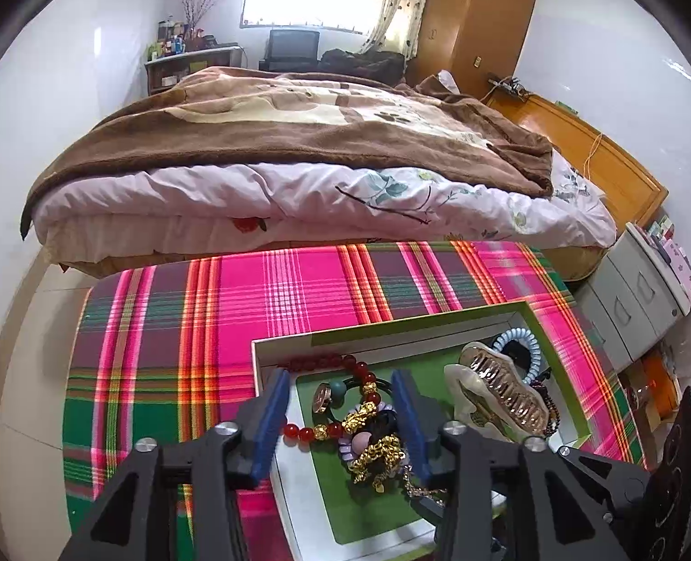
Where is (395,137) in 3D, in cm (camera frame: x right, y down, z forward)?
(14.1, -40.8, 71.8)

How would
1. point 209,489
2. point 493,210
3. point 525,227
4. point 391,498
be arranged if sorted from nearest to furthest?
point 209,489, point 391,498, point 493,210, point 525,227

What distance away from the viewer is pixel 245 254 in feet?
0.83

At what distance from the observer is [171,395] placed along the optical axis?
15.4 centimetres

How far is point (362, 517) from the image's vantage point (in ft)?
0.41

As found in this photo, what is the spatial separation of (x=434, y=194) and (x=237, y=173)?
14.64 inches

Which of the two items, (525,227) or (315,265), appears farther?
(525,227)

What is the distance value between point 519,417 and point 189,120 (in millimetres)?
810

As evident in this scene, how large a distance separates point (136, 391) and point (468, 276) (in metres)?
0.33

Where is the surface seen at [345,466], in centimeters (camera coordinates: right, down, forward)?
(0.0, 11.4, 14.6)

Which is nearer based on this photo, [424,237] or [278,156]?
[278,156]

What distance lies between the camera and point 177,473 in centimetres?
5.7

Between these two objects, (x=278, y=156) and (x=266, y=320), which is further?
(x=278, y=156)

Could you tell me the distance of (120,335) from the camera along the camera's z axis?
171mm

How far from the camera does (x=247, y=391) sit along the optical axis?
17.0 cm

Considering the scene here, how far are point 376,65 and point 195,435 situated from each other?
2467 mm

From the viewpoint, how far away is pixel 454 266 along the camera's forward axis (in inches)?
11.56

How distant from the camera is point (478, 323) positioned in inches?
8.73

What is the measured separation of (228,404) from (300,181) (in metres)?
0.40

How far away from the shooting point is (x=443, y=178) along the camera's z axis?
57.4 cm

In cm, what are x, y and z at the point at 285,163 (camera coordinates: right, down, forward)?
(-11.2, -22.4, 49.3)

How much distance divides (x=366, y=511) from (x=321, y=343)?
0.376 feet

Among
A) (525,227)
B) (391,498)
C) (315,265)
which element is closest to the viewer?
(391,498)
